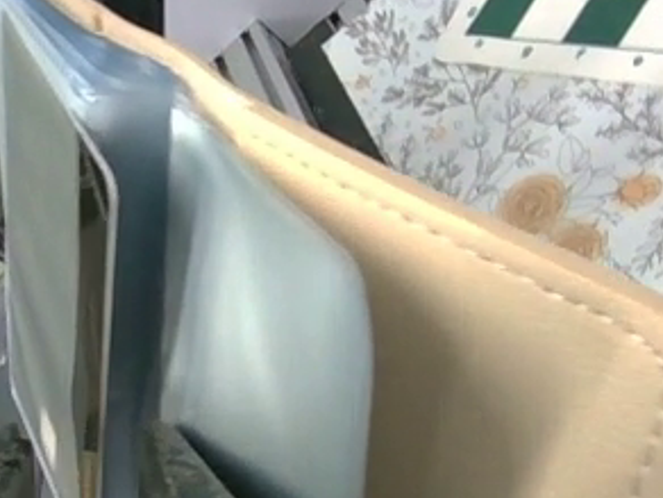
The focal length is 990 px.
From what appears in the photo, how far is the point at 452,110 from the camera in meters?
0.639

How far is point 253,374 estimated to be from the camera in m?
0.114

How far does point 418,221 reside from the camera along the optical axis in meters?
0.097

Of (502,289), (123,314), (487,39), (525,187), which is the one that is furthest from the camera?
(487,39)

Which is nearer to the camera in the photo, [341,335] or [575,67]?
[341,335]

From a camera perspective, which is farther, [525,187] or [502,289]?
[525,187]

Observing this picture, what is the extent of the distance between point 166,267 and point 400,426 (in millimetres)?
48

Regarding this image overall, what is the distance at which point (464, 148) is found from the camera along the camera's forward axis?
617 millimetres

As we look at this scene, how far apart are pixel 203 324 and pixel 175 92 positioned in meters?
0.030

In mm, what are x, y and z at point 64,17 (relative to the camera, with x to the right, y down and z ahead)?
(-41, -36, 150)

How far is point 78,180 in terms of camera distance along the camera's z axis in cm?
13.1

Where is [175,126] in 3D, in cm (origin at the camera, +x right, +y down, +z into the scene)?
(-2.0, -1.6, 12.6)

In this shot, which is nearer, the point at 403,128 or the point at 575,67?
the point at 575,67

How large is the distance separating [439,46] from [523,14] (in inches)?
2.29

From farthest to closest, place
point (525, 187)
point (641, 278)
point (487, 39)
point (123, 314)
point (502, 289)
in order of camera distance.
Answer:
1. point (487, 39)
2. point (525, 187)
3. point (641, 278)
4. point (123, 314)
5. point (502, 289)

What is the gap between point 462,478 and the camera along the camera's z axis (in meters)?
0.095

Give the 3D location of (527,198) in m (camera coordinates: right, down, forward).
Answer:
(0.100, -0.026, 0.565)

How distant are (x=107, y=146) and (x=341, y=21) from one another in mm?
688

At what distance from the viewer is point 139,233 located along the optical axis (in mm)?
133

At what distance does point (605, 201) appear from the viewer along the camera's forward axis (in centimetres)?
53.6

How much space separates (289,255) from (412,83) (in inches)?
23.01

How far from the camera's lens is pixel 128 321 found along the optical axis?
0.139 m

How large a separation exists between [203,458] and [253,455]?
14 mm
